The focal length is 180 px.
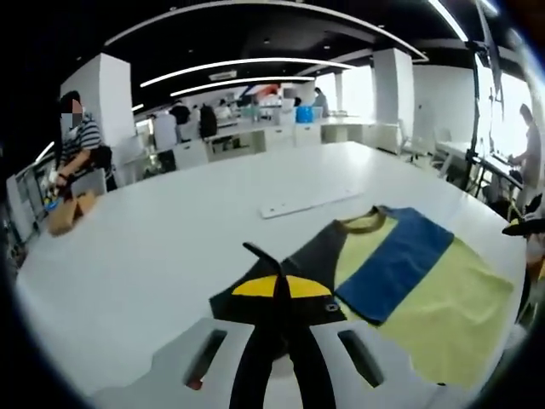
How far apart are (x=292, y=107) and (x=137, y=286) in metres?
2.445

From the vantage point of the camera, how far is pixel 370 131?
2538 mm

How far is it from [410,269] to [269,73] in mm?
6688

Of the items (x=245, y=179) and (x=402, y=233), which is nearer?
(x=402, y=233)

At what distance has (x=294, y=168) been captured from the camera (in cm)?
69.2

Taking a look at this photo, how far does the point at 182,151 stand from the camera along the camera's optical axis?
1.914 meters

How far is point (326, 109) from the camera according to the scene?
3.445 metres

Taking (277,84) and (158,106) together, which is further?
(277,84)

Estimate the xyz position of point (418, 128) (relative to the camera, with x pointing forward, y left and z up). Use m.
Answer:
(3.170, -3.379, 1.784)

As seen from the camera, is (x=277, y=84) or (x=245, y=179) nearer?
(x=245, y=179)

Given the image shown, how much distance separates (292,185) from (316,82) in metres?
6.858

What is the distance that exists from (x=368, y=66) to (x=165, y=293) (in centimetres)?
564.3

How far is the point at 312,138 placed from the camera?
2.307 meters

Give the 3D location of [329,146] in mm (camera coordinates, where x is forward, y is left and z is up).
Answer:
(969, -279, 309)

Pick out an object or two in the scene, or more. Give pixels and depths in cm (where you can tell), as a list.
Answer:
- white table (170, 239): 36.7 cm
- T-shirt (434, 307)
- striped shirt (81, 141)
- dark grey sleeve (226, 305)
- white flat strip (306, 203): 45.5 cm
- dark stand (477, 111)

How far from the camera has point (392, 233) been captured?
1.020 ft

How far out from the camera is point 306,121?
7.592 ft

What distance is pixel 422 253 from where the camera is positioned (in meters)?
0.251
